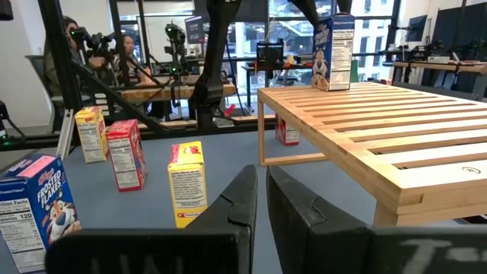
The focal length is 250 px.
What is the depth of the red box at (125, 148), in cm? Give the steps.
True size ≈ 13.1 cm
Opposite edges: (120, 121), (133, 189)
Size in the image = √((133 − 120)² + (189 − 121)²) = 69 px
Depth = focal length × true size / size in the image = 250 × 13.1 / 69 = 47.5 cm
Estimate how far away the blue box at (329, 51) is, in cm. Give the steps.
True size ≈ 6.6 cm
Opposite edges: (313, 51), (351, 53)
Size in the image = √((351 − 313)² + (53 − 51)²) = 38 px
Depth = focal length × true size / size in the image = 250 × 6.6 / 38 = 43.4 cm
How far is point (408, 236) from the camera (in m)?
0.035
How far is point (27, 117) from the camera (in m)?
3.267
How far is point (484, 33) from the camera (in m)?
3.364
